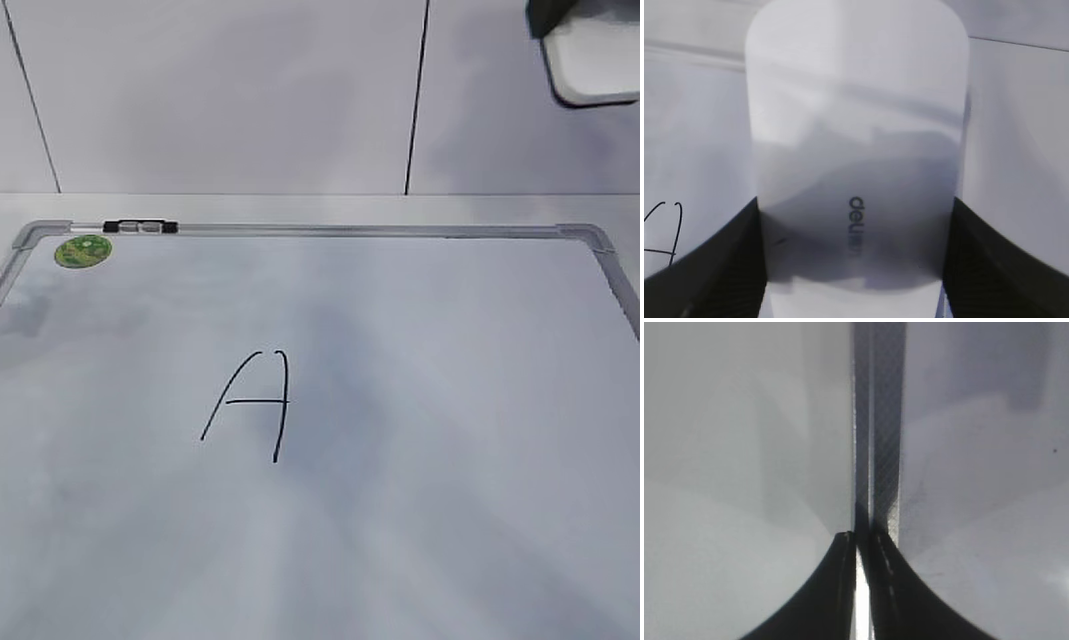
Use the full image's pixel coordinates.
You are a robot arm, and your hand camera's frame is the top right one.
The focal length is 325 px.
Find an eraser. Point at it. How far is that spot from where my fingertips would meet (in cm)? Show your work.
Where the fingertips would meet: at (854, 214), depth ≈ 12.1 cm
Eraser: at (856, 132), depth ≈ 9.3 cm
Ahead = object depth - fingertip depth = 9.3 - 12.1 = -2.8 cm
Right of the fingertips ≈ 0.1 cm
Down from the fingertips ≈ -2.9 cm
Total distance = sqrt(ahead^2 + right^2 + down^2) = sqrt((-2.8)^2 + 0.1^2 + (-2.9)^2) = 4.0 cm
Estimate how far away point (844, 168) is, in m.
0.096
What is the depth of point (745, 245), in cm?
8.8
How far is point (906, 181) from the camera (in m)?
0.097
